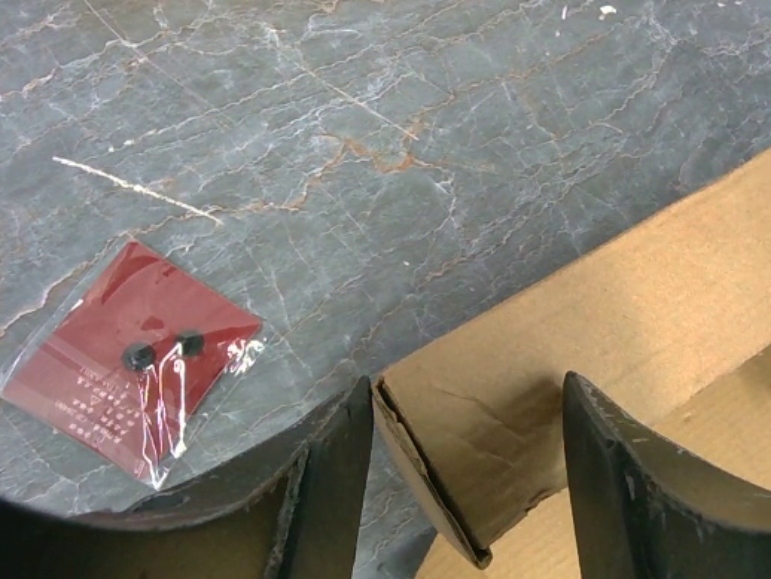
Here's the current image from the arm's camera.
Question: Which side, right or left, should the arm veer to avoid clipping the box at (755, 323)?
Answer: Left

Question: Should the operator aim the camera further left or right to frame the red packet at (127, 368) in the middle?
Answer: Left

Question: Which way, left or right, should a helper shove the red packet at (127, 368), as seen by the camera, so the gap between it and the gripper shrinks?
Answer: Right

